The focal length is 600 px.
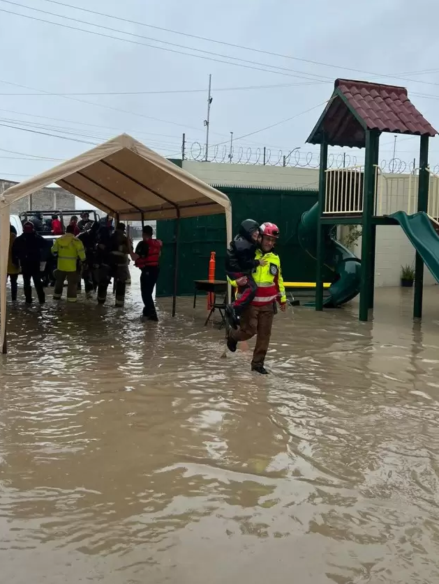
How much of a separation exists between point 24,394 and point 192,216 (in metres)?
5.85

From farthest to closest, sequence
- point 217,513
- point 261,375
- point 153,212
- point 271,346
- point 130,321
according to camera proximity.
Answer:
point 153,212
point 130,321
point 271,346
point 261,375
point 217,513

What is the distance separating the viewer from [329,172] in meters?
12.8

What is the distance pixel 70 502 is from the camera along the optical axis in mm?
3779

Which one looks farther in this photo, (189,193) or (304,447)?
(189,193)

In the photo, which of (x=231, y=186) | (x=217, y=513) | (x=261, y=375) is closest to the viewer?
(x=217, y=513)

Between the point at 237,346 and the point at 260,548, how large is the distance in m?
5.37

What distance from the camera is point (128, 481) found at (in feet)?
13.5

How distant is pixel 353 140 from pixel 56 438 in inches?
401

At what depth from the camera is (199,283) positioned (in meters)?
10.2

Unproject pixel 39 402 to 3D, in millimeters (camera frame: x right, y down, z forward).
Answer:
(-1740, 1068, 5824)

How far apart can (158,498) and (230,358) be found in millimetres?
4158

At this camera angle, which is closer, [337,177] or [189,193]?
[189,193]

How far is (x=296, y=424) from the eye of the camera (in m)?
5.37

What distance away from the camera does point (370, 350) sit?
873 cm

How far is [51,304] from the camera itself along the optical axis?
12.8 m

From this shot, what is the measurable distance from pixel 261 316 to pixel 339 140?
23.6 feet

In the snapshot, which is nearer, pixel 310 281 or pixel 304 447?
pixel 304 447

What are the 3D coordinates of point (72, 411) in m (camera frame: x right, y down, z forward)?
(-1.36, 1.10, 5.57)

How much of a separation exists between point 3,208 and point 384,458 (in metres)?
5.38

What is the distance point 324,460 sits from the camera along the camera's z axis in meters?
4.60

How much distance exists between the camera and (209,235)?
14.3 meters

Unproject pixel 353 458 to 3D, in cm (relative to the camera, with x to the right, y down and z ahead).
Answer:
(100, 125, 463)
